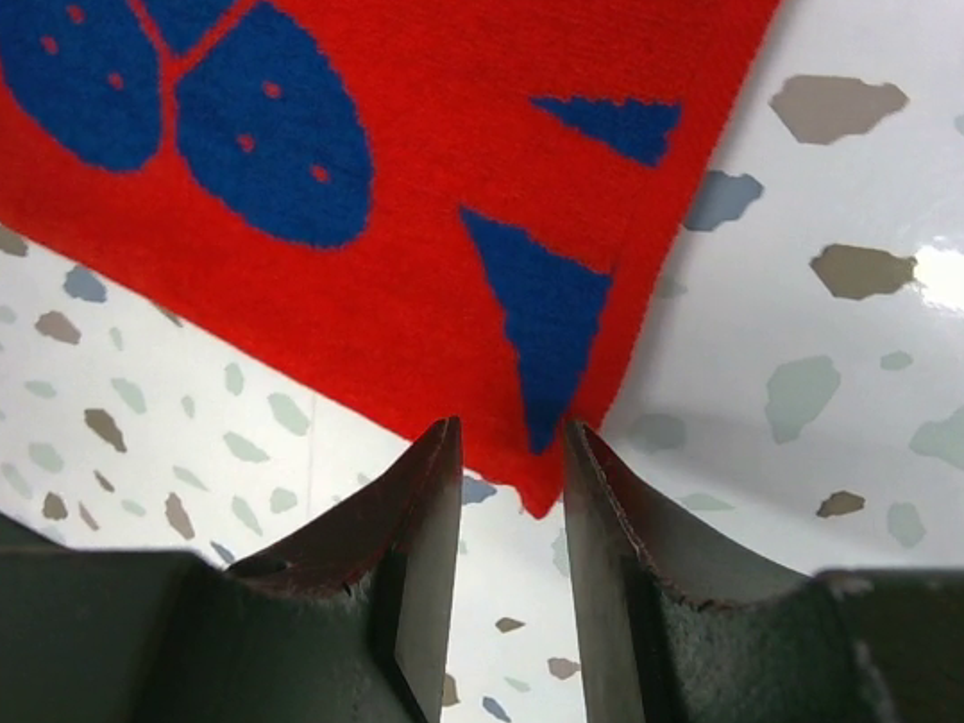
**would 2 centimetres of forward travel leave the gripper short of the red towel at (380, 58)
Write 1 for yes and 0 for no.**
1

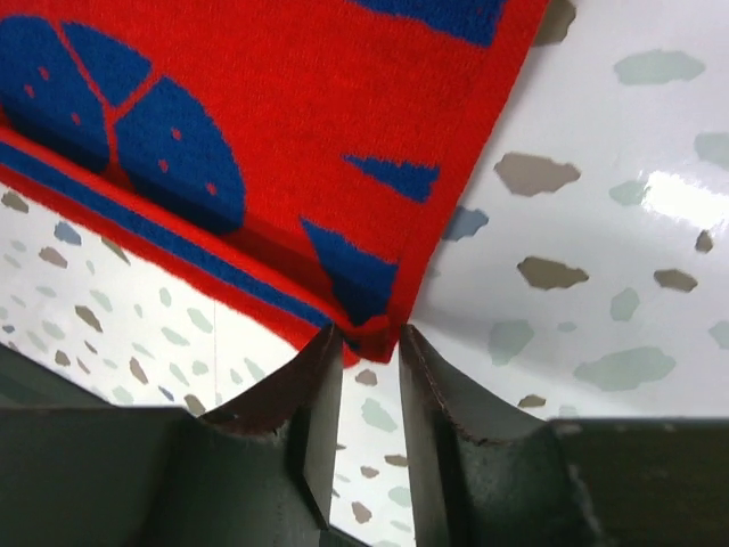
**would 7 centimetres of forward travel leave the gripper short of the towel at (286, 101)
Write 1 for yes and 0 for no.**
0

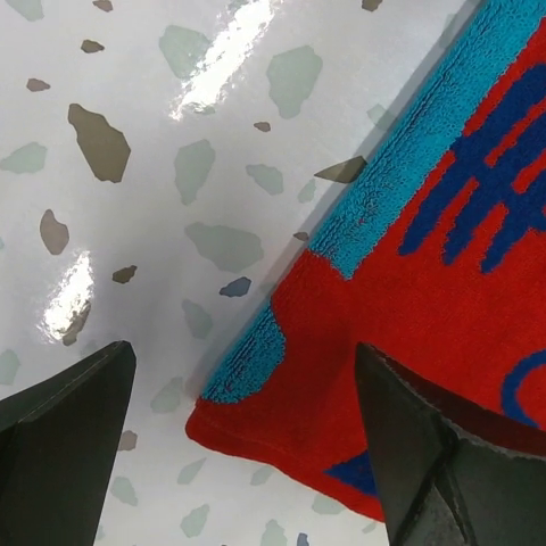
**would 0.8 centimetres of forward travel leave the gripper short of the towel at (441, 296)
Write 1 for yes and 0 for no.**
1

